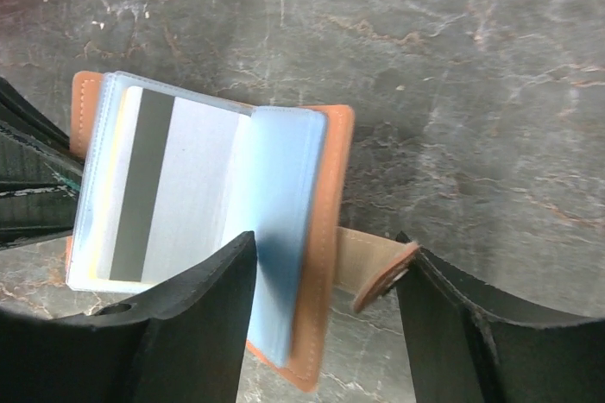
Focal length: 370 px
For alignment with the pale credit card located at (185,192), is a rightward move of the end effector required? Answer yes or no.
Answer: no
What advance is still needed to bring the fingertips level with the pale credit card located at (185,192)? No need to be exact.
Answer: roughly 1 in
